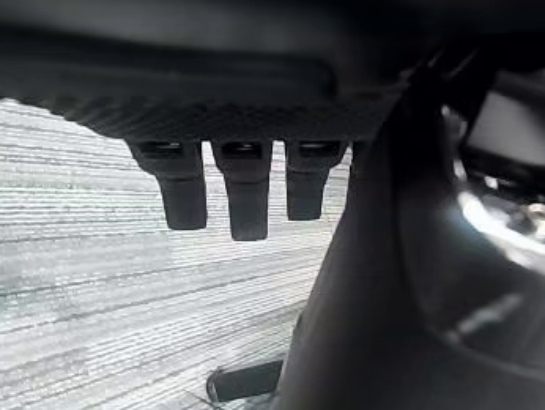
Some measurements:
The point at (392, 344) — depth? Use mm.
~65 mm
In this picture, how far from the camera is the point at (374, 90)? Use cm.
~6.5 cm
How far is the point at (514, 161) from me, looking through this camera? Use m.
~0.062 m
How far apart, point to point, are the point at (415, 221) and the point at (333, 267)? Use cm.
~2.1 cm
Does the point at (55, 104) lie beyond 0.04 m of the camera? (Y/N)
Y
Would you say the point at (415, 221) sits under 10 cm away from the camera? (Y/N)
Y
